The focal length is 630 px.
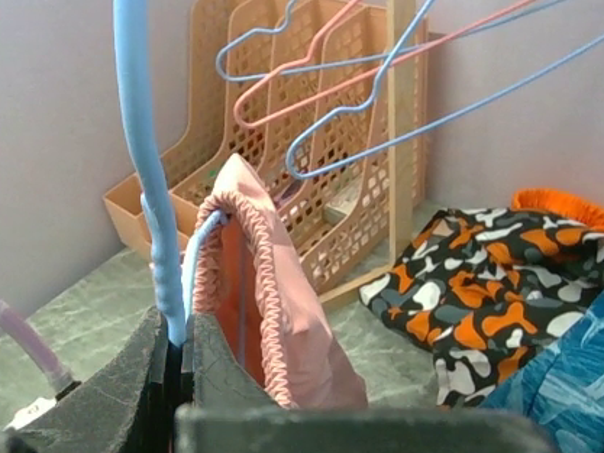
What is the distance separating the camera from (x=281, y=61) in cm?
89.8

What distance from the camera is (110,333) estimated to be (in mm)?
807

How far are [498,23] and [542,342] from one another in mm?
347

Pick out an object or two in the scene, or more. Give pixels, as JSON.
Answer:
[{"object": "wire", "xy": [141, 120]}]

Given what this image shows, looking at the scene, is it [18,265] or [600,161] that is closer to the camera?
[600,161]

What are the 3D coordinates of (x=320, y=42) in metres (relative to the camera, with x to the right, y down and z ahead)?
(0.022, -0.245, 0.859)

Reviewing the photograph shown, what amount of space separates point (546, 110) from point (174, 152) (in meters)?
0.512

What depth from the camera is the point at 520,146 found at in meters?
0.797

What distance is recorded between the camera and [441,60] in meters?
0.802

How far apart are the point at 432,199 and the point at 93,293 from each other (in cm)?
50.6

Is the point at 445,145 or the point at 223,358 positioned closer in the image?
the point at 223,358

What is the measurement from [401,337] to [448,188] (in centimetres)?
25.5

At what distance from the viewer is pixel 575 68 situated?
0.700 m

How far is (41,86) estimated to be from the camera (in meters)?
0.762

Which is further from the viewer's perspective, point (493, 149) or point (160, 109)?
point (160, 109)

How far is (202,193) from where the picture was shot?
92.3cm

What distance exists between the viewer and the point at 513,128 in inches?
31.08

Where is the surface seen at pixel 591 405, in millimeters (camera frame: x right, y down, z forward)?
(203, 128, 474)
